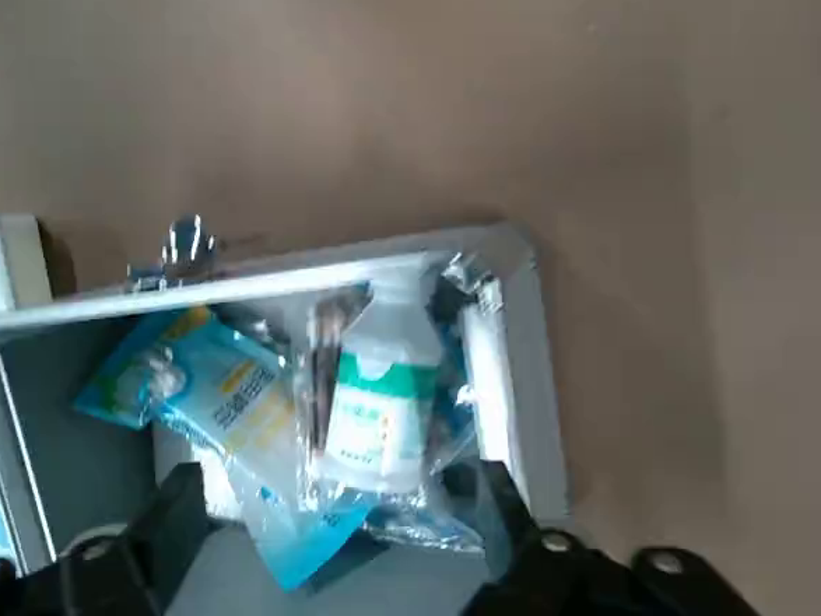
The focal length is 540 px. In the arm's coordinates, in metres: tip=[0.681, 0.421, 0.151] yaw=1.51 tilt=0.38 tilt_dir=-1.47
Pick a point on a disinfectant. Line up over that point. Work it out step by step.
Disinfectant: pixel (379, 403)
Spot straight below the gripper: (422, 384)
Error right in the picture ≈ -0.016 m
Error up in the picture ≈ -0.007 m
Picture right, in the arm's axes = (cos(yaw), sin(yaw)) = (cos(1.51), sin(1.51)) = (0.061, 0.998)
Picture up, in the arm's axes = (-sin(yaw), cos(yaw)) = (-0.998, 0.061)
Move = error right × picture right + error up × picture up = -0.016 × (0.061, 0.998) + (-0.007) × (-0.998, 0.061) = (0.006, -0.016) m
New position = tip + move = (0.681, 0.421) + (0.006, -0.016) = (0.687, 0.405) m
Distance to move = √(0.006² + (-0.016)²) = 0.017 m
Already lined up (within 0.02 m)? 0.017 < 0.02, so yes
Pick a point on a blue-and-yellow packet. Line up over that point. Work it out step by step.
Blue-and-yellow packet: pixel (211, 389)
Spot straight below the gripper: (422, 384)
Error right in the picture ≈ -0.123 m
Error up in the picture ≈ -0.026 m
Picture right, in the arm's axes = (cos(yaw), sin(yaw)) = (cos(1.51), sin(1.51)) = (0.061, 0.998)
Picture up, in the arm's axes = (-sin(yaw), cos(yaw)) = (-0.998, 0.061)
Move = error right × picture right + error up × picture up = -0.123 × (0.061, 0.998) + (-0.026) × (-0.998, 0.061) = (0.018, -0.124) m
New position = tip + move = (0.681, 0.421) + (0.018, -0.124) = (0.699, 0.297) m
Distance to move = √(0.018² + (-0.124)²) = 0.125 m
Already lined up (within 0.02 m)? 0.125 ≥ 0.02, so no
